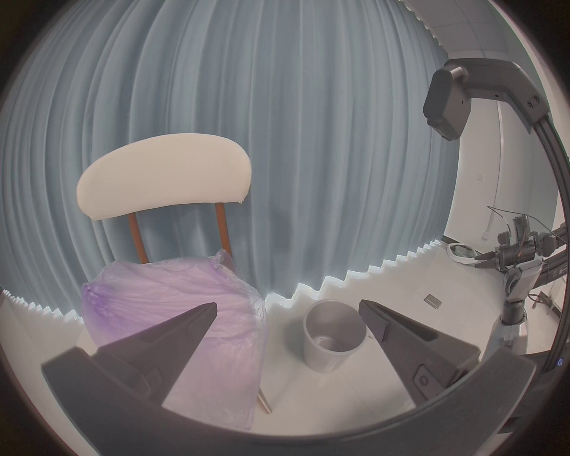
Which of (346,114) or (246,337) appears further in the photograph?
(346,114)

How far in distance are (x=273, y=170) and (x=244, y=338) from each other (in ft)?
1.91

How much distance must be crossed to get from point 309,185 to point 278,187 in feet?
0.50

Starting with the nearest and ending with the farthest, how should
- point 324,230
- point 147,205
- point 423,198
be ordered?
point 147,205 → point 324,230 → point 423,198

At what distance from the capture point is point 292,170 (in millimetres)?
600

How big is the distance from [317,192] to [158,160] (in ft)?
2.09

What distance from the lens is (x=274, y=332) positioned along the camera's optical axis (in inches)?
25.64

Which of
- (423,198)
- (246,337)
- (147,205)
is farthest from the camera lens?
(423,198)

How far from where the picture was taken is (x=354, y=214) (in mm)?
814

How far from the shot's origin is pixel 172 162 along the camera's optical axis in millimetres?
332

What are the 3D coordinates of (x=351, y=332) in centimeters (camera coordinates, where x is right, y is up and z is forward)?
(26.5, -41.8, 51.1)

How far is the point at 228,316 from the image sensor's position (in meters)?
0.25

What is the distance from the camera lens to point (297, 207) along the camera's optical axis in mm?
683

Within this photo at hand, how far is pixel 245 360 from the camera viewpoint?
0.17 meters

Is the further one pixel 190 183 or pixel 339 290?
pixel 339 290

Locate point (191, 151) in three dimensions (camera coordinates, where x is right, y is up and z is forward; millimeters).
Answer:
(-242, 198, 334)

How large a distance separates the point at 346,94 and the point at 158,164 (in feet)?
2.58

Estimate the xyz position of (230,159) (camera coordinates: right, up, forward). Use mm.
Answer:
(-132, 166, 340)

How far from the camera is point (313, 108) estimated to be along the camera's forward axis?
0.55 meters

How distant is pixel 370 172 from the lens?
28.85 inches

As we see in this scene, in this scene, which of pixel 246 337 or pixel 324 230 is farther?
pixel 324 230

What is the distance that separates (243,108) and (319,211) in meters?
0.56

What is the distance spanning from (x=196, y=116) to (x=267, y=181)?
0.36m
